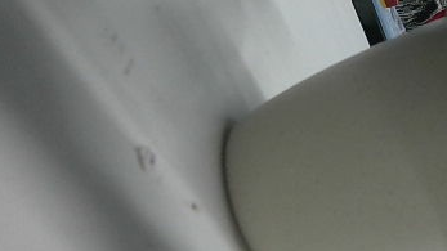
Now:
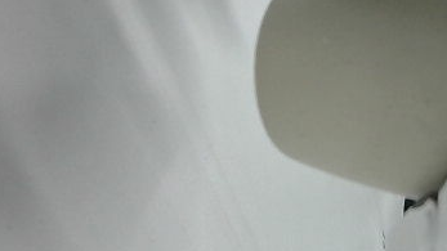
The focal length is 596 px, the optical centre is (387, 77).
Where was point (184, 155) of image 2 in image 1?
out of view
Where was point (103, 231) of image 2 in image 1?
out of view
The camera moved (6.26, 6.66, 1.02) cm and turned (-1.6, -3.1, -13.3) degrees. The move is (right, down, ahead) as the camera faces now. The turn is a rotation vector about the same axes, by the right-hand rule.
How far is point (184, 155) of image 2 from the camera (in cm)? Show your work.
Same point in image 1: out of view, so can't triangulate
Depth by eye ≈ 25.9 cm
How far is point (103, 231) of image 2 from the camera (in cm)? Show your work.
Same point in image 1: out of view, so can't triangulate
Depth by eye ≈ 20.2 cm
